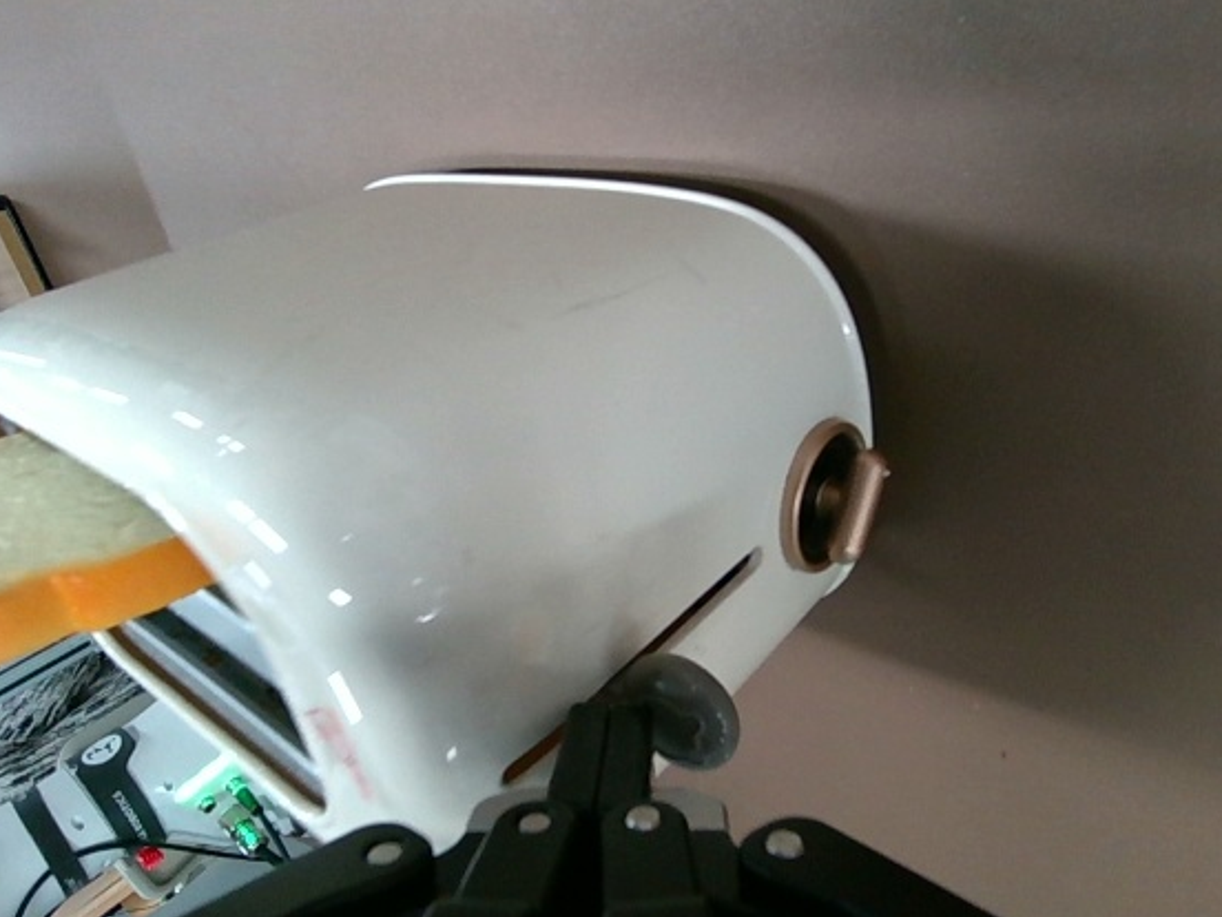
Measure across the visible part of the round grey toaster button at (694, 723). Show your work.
Physical span ≈ 2.4 cm
Edge pixels: (636, 665), (730, 759)
Span in the image = √((730 − 636)² + (759 − 665)²) = 133 px
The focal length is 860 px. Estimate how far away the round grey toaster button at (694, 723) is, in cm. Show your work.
Distance from the camera = focal length × physical span ÷ span in the image = 860 × 2.4 ÷ 133 = 15.5 cm
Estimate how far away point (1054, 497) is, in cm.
22.6
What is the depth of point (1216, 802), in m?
0.235
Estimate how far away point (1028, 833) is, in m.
0.284
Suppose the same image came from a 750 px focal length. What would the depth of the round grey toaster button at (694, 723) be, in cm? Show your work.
Distance from the camera = focal length × physical span ÷ span in the image = 750 × 2.4 ÷ 133 = 13.5 cm
